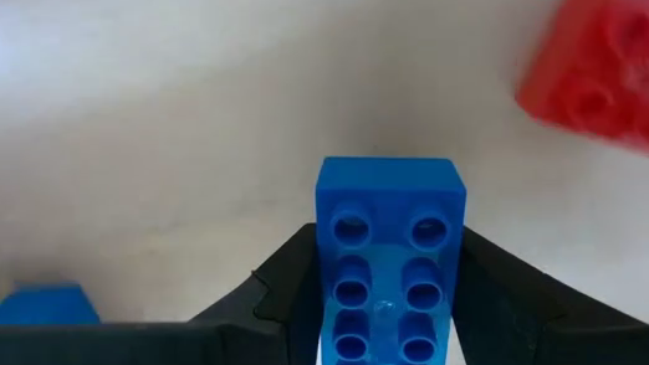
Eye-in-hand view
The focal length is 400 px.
| depth at point <387, 243> | 8.7 cm |
| depth at point <419, 210> | 8.2 cm |
| depth at point <62, 270> | 17.4 cm |
